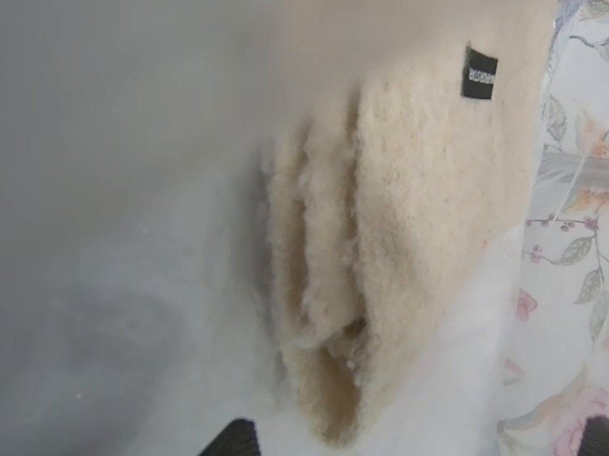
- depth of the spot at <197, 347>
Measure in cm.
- around 12.3cm
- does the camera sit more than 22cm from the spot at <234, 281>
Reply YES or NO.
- NO
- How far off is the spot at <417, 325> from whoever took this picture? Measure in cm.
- around 15.7cm
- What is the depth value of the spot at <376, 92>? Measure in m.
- around 0.121m
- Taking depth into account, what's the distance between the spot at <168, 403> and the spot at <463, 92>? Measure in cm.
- around 14.0cm
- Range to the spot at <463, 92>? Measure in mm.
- around 166mm
